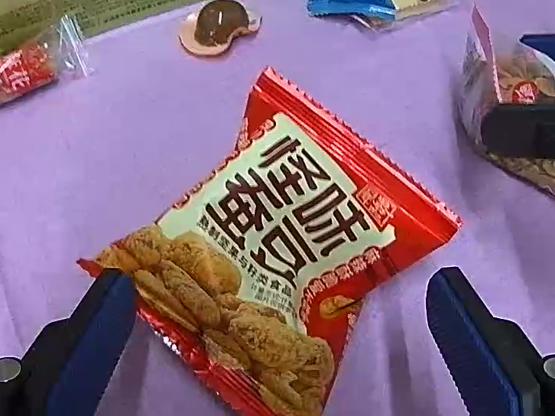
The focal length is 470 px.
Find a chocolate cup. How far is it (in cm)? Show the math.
Position in the image: (219, 26)
Edge pixels: (183, 49), (247, 8)
Size in pixels = √((247 − 183)² + (49 − 8)²) = 76 px
Physical size ≈ 3.8 cm
Distance from the camera = focal length × physical size / size in pixels = 470 × 3.8 / 76 = 23.5 cm
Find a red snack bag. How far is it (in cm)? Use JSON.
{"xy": [303, 225], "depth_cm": 13.2}
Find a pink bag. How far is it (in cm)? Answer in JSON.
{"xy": [486, 72], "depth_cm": 17.3}
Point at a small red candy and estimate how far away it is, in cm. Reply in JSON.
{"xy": [12, 79], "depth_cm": 18.6}
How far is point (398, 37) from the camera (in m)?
0.249
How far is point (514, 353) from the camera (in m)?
0.076
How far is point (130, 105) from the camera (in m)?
0.202
